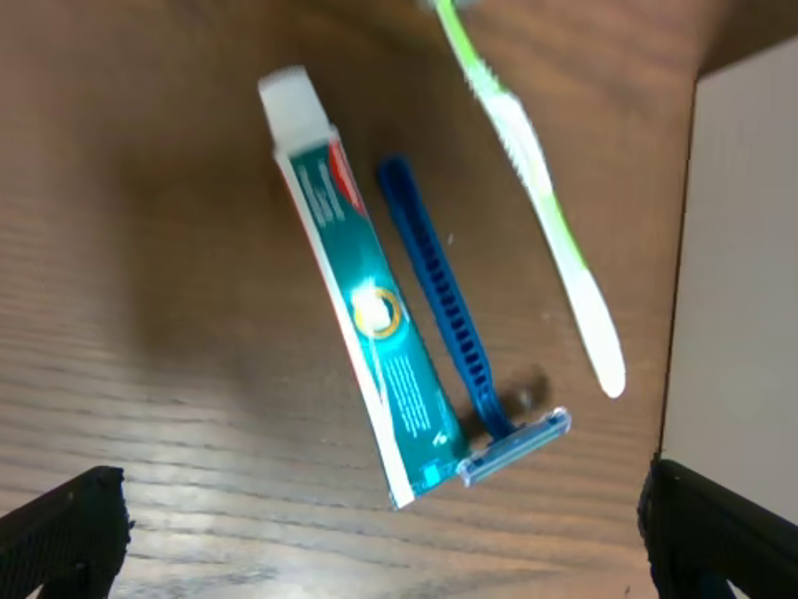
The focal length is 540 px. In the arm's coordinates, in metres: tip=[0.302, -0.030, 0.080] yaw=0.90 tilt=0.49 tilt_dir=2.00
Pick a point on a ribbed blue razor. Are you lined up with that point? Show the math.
Ribbed blue razor: pixel (434, 290)
Where the gripper would land: (307, 393)
Error right in the picture ≈ 0.042 m
Error up in the picture ≈ 0.036 m
Picture right, in the arm's axes = (cos(yaw), sin(yaw)) = (cos(0.90), sin(0.90)) = (0.622, 0.783)
Picture up, in the arm's axes = (-sin(yaw), cos(yaw)) = (-0.783, 0.622)
Move = error right · picture right + error up · picture up = 0.042 · (0.622, 0.783) + 0.036 · (-0.783, 0.622) = (-0.002, 0.055) m
New position = tip + move = (0.302, -0.030) + (-0.002, 0.055) = (0.300, 0.025) m
Distance to move = √((-0.002)² + 0.055²) = 0.055 m
Lined up (within 0.02 m)? 0.055 ≥ 0.02, so no
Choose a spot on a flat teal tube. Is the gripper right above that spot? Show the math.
Flat teal tube: pixel (361, 308)
Where the gripper would land: (307, 393)
Error right in the picture ≈ 0.014 m
Error up in the picture ≈ 0.029 m
Picture right, in the arm's axes = (cos(yaw), sin(yaw)) = (cos(0.90), sin(0.90)) = (0.622, 0.783)
Picture up, in the arm's axes = (-sin(yaw), cos(yaw)) = (-0.783, 0.622)
Move = error right · picture right + error up · picture up = 0.014 · (0.622, 0.783) + 0.029 · (-0.783, 0.622) = (-0.014, 0.029) m
New position = tip + move = (0.302, -0.030) + (-0.014, 0.029) = (0.288, -0.001) m
Distance to move = √((-0.014)² + 0.029²) = 0.032 m
Lined up (within 0.02 m)? 0.032 ≥ 0.02, so no
